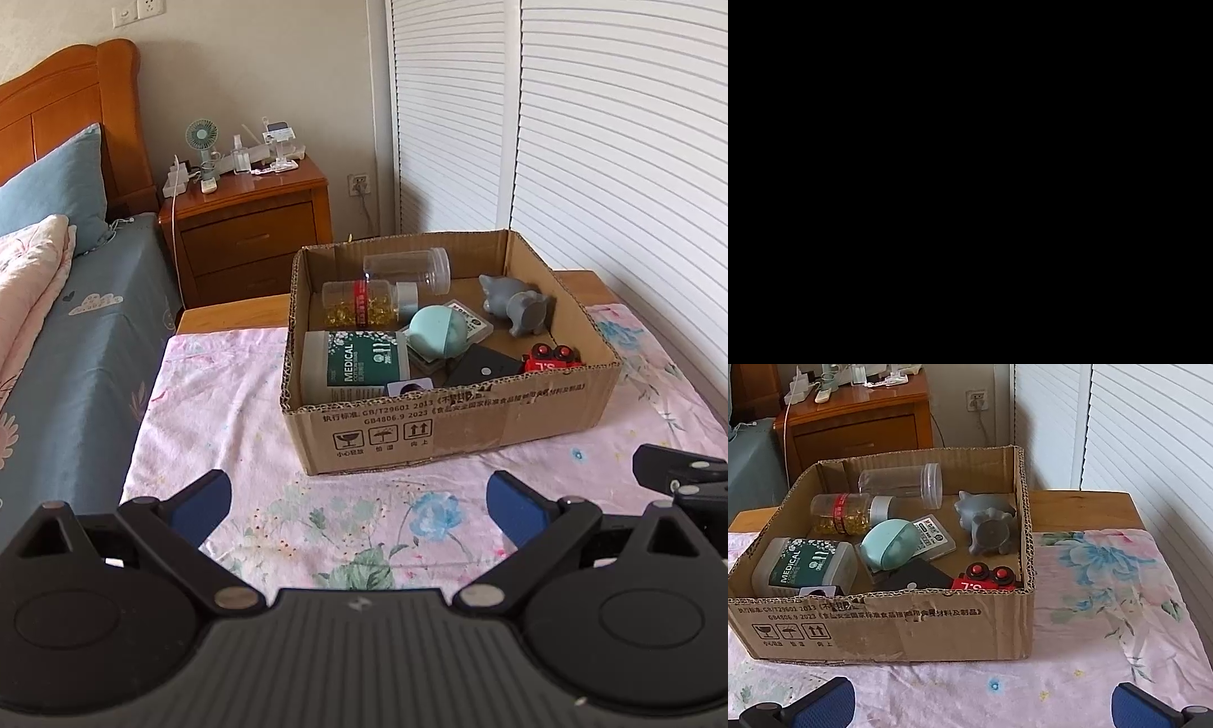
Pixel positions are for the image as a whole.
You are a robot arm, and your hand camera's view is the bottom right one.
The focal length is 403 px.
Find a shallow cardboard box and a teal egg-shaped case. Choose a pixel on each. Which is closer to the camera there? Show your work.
Shallow cardboard box: at (891, 631), depth ~ 28.3 cm
Teal egg-shaped case: at (891, 543), depth ~ 34.6 cm
Depths: 28.3 < 34.6
Answer: shallow cardboard box
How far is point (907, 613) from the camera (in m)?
0.270
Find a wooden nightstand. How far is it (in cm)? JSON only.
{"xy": [859, 421], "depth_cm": 103.9}
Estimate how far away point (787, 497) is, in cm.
38.3
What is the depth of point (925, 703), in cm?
28.8
